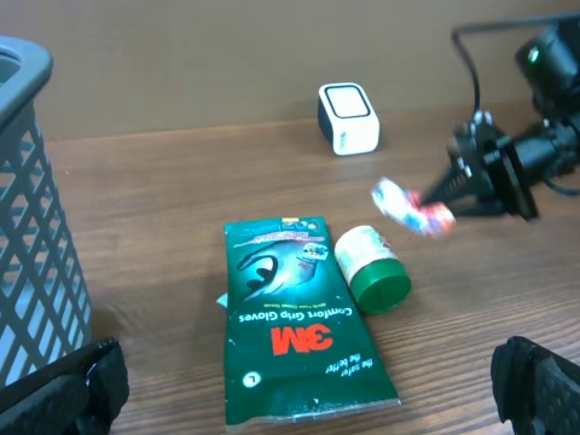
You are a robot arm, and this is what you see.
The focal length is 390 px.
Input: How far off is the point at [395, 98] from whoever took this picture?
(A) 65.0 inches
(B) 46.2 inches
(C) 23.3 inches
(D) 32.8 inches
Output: (D) 32.8 inches
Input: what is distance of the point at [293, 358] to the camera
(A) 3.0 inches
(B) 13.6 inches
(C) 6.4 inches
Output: (B) 13.6 inches
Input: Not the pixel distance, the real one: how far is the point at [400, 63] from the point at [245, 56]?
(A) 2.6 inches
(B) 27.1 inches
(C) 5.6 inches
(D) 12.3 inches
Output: (D) 12.3 inches
